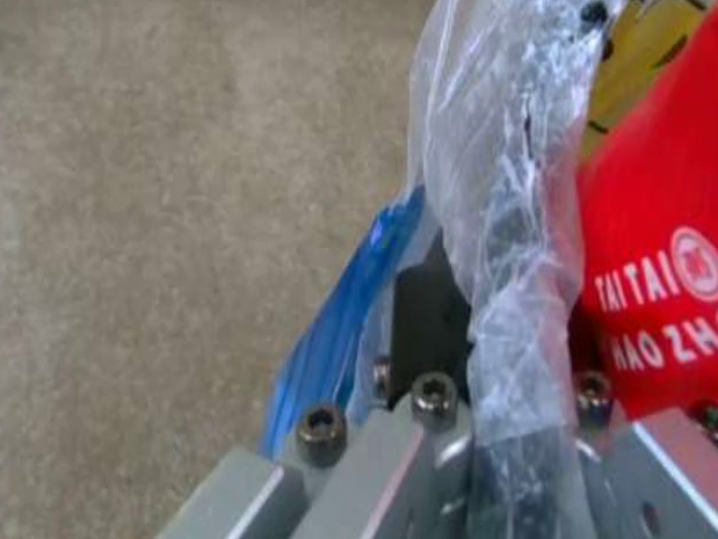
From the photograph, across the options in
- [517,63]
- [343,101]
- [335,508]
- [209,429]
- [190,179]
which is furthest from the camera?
[343,101]

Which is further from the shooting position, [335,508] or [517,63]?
[517,63]

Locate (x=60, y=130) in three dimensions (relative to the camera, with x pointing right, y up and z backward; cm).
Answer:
(-24.9, 8.9, -51.0)

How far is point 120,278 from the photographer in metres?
0.466

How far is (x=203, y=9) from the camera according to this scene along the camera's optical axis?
610mm

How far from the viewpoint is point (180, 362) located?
1.473ft

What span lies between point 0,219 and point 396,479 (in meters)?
0.477

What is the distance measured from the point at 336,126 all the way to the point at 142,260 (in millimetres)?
210

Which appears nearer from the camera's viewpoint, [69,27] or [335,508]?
[335,508]

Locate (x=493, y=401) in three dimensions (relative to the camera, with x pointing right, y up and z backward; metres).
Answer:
(0.023, -0.017, -0.096)

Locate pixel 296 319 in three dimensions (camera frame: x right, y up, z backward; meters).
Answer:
(-0.050, -0.031, -0.484)

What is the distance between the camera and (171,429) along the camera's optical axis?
0.427 m

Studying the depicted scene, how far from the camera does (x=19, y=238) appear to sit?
463mm

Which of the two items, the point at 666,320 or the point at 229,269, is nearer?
the point at 666,320

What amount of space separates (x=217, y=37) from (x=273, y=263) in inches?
8.26

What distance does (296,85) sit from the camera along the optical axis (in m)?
0.595

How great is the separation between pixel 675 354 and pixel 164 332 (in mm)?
407

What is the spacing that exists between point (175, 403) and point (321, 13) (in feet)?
1.224

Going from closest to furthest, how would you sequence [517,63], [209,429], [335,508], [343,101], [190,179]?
[335,508], [517,63], [209,429], [190,179], [343,101]

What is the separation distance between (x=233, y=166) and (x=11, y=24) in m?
0.220

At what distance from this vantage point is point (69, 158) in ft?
1.646

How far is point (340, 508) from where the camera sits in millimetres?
77

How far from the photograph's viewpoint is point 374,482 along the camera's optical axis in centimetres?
8.0
